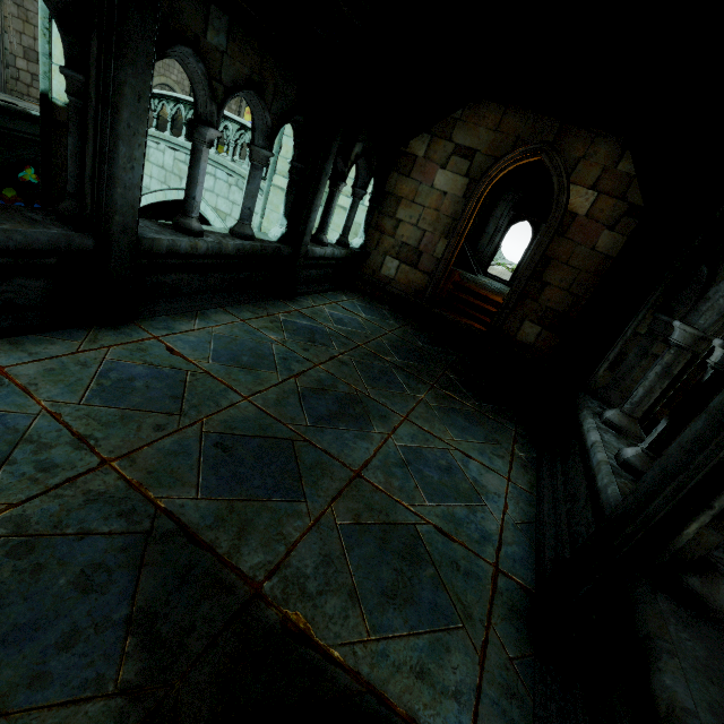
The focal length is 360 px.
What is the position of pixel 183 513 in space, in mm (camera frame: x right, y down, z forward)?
(-1182, 1002, 2402)

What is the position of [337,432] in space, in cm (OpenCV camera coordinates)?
(-25, 74, 377)

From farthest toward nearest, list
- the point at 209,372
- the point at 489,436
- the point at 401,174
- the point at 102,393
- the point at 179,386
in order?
the point at 401,174 → the point at 489,436 → the point at 209,372 → the point at 179,386 → the point at 102,393

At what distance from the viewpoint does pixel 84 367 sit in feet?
10.7

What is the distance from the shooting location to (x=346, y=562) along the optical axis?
2.52m

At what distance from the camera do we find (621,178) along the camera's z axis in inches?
269

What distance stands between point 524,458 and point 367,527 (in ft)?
9.20

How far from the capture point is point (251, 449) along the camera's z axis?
3121mm

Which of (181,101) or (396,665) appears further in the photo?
(181,101)

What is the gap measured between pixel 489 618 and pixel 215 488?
7.07 feet

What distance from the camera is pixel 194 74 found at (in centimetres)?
379

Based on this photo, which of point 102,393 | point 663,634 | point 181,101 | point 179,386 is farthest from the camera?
point 181,101

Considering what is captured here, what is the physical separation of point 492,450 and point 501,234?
12.2 metres

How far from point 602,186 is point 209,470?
833 centimetres

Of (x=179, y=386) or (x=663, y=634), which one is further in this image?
(x=179, y=386)

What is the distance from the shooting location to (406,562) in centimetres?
269

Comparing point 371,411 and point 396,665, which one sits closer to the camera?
point 396,665

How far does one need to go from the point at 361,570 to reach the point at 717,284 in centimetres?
393

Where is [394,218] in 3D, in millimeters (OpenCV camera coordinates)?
(788, -3496, 8844)

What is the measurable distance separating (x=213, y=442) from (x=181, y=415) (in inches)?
16.5

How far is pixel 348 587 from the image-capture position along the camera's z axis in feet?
7.76

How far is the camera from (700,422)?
206 centimetres

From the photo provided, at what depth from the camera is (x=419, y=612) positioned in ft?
7.84
